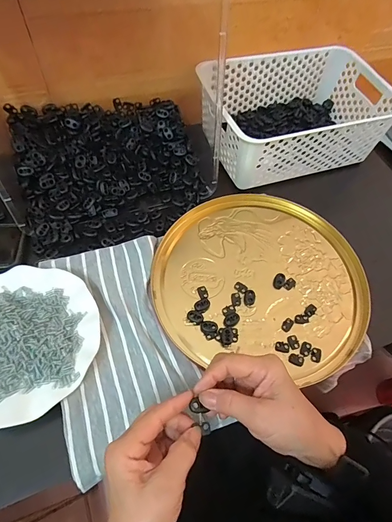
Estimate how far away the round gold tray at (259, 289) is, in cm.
46.6
